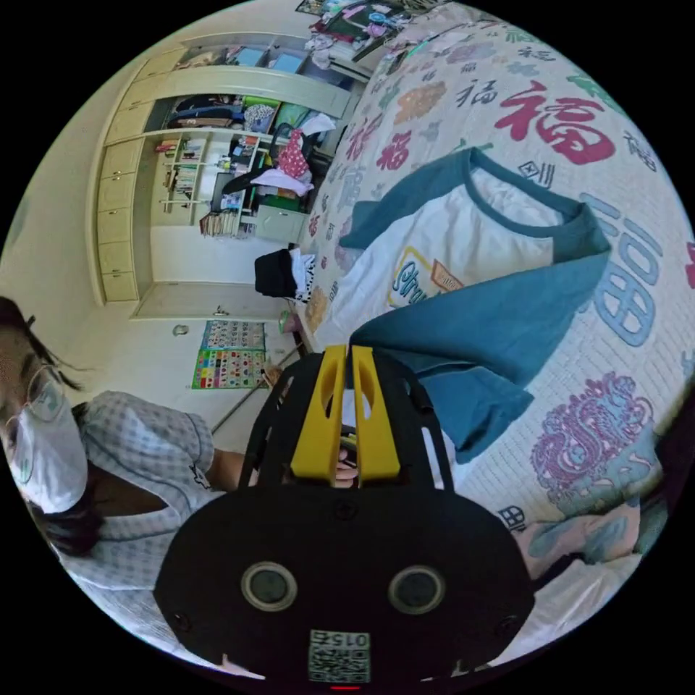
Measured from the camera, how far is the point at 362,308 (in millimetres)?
411

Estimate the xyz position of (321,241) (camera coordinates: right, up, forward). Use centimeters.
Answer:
(-9.1, 37.3, 61.6)

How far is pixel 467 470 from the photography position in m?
0.209

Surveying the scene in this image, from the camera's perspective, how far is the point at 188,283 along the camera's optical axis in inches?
83.69

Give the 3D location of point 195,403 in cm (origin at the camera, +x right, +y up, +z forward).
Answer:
(-109.7, -35.5, 118.2)

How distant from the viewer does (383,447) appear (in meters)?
0.065

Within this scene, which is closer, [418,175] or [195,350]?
[418,175]

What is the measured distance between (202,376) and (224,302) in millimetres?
1151

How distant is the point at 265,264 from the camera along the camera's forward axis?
664 mm

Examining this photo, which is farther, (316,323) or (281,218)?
(281,218)

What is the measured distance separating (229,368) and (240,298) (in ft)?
3.841

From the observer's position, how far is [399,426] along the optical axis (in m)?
0.072

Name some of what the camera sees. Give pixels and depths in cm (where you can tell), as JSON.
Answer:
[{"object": "patterned bedspread", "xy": [550, 109]}, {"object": "white t-shirt", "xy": [464, 239], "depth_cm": 21.1}]

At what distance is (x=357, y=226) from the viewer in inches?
15.98

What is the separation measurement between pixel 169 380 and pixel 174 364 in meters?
0.172

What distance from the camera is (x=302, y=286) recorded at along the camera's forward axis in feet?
2.212

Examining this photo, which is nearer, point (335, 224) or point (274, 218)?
point (335, 224)

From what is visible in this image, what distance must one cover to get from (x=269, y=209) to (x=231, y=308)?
1.163 m
